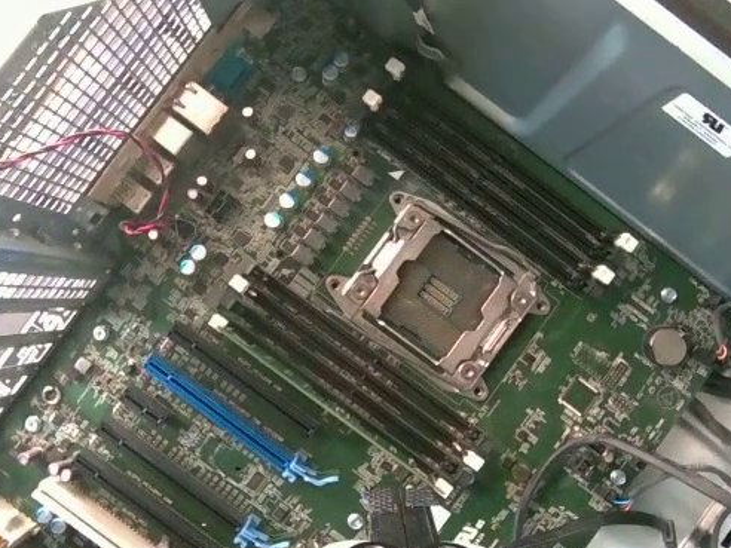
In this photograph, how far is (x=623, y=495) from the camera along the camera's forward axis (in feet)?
0.95

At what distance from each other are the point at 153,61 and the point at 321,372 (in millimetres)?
165

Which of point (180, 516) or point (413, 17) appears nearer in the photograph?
point (413, 17)

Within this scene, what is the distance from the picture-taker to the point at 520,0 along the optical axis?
0.707ft

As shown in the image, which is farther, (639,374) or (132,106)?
(639,374)

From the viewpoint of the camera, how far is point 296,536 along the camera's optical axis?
301mm

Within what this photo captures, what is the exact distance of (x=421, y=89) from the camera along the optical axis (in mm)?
312

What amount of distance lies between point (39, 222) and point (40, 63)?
86mm

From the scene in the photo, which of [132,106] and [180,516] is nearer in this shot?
[132,106]

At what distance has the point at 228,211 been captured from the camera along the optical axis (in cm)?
30.9

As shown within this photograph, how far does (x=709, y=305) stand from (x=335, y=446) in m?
0.21

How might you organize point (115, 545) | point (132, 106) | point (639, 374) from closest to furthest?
point (132, 106), point (115, 545), point (639, 374)

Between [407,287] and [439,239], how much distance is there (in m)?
0.03

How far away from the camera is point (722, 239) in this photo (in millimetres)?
265

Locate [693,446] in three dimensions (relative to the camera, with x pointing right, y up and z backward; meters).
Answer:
(0.187, -0.098, -0.326)

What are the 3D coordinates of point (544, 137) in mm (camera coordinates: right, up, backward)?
(90, 68, -294)

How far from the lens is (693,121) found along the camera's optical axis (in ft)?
0.68

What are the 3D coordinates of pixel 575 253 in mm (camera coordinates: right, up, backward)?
(111, 11, -309)

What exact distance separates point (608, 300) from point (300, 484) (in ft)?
0.62

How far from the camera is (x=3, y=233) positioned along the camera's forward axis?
22.0cm

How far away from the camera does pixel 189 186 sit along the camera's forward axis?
0.31 meters

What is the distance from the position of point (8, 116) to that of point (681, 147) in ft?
0.78

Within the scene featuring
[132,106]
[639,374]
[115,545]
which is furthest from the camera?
[639,374]
